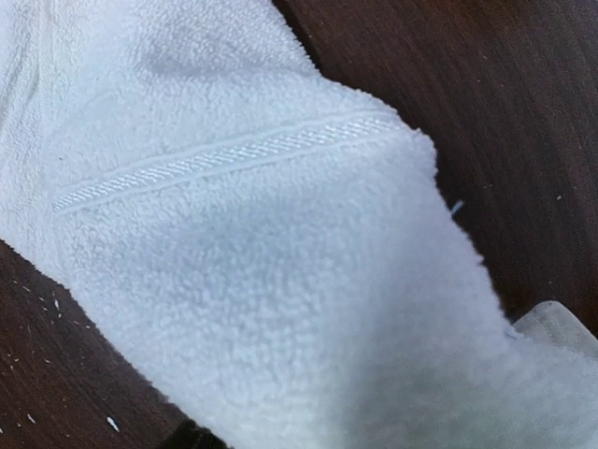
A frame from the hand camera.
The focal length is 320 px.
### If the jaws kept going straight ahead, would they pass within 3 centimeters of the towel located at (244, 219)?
No.

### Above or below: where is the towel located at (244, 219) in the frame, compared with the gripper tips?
In the frame, the towel located at (244, 219) is above the gripper tips.

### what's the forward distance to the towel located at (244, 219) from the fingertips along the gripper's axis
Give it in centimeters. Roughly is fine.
About 1 centimeter along the axis.

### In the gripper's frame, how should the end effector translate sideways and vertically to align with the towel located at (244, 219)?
Go 1.7 centimeters to the left and 5.6 centimeters up.

